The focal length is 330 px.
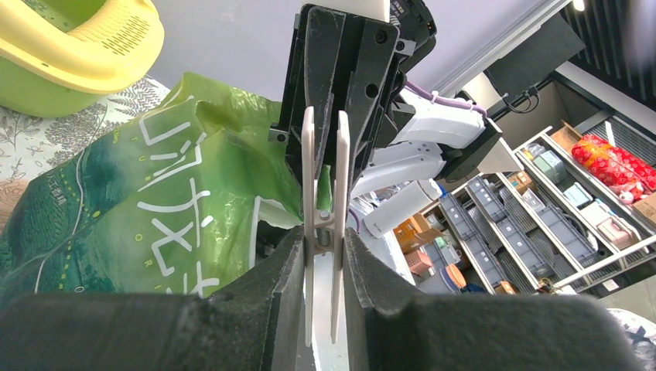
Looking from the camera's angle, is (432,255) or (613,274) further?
(432,255)

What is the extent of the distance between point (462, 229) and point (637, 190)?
172.4cm

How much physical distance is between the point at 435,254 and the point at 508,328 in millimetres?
4346

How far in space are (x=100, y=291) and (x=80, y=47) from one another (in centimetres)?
27.4

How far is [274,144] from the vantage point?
249 mm

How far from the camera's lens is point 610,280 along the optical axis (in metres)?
3.106

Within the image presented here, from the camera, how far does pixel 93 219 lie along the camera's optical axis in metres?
0.195

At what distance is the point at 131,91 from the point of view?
50.4cm

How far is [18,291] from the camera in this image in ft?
0.563

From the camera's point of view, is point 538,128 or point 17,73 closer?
point 17,73

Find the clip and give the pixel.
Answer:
[325,178]

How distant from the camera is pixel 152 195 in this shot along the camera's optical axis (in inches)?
7.08

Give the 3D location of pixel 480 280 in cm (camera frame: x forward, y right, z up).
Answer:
(375.3, 171.4, -103.6)

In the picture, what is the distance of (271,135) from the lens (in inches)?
9.60

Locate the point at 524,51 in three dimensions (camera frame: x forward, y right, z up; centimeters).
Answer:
(83.0, 49.2, 34.7)

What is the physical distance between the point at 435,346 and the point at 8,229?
271mm

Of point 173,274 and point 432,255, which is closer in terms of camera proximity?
point 173,274

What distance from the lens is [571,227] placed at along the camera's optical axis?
3.475 m
